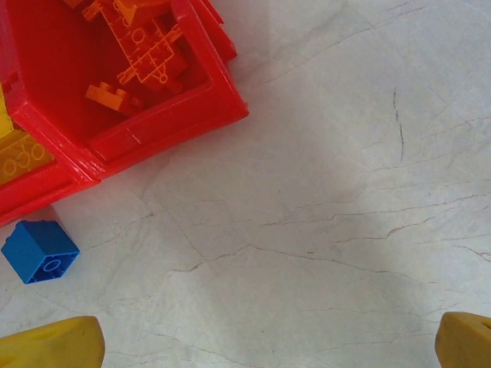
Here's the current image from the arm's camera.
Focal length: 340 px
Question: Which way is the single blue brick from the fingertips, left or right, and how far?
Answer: 0.170 m to the left

